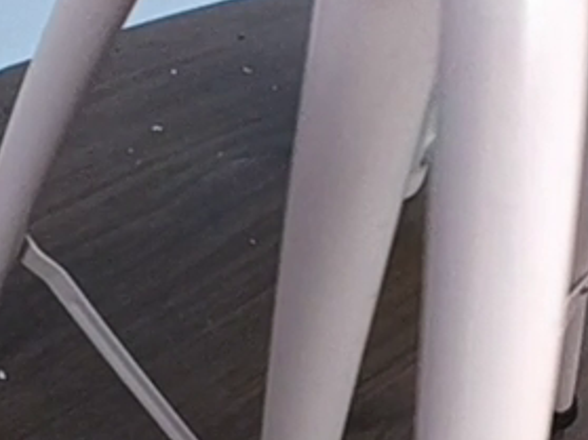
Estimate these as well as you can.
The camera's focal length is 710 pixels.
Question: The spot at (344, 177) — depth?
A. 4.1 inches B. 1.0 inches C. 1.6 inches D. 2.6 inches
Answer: A

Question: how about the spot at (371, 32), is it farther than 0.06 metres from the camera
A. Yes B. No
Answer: A

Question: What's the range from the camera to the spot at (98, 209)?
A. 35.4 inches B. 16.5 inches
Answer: B

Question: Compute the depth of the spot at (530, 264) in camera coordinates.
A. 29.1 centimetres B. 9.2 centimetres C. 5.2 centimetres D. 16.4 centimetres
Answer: C

